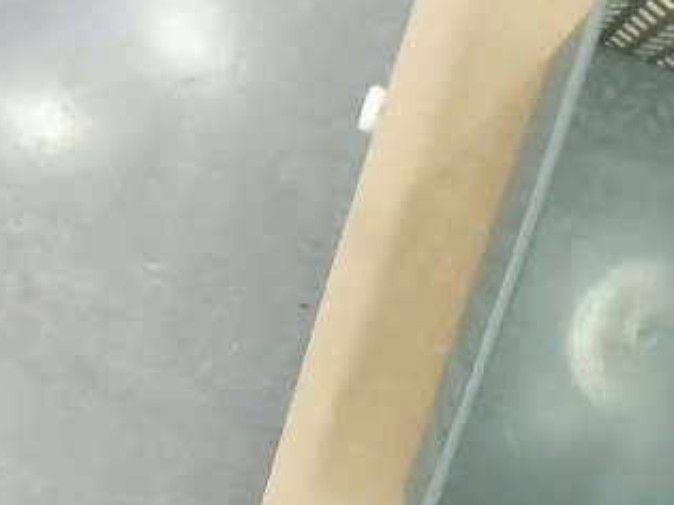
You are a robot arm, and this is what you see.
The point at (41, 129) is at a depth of 130.3 centimeters.
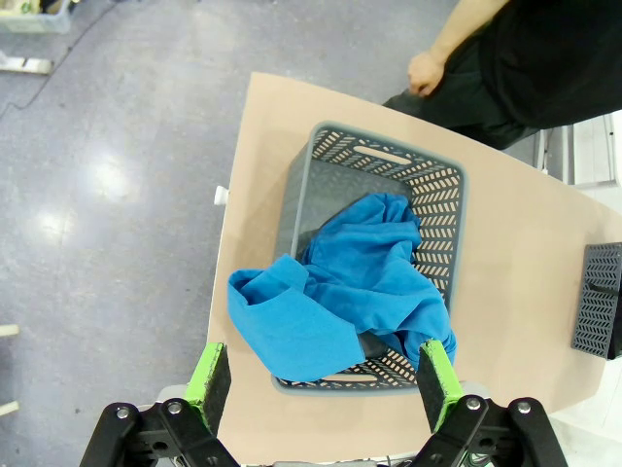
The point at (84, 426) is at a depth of 110.1 centimeters.
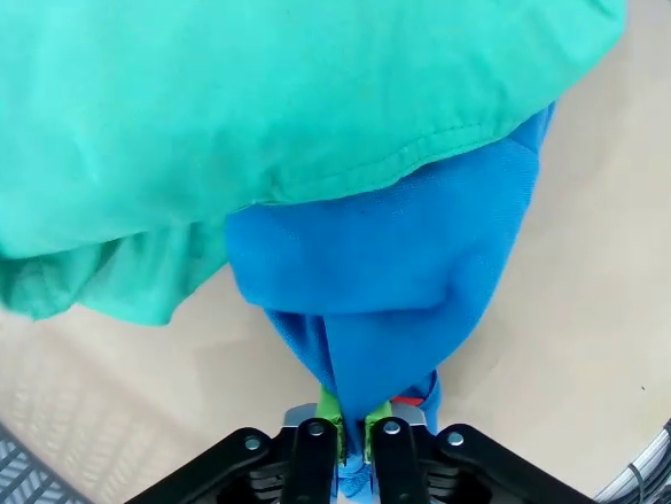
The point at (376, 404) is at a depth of 12.0 centimeters.
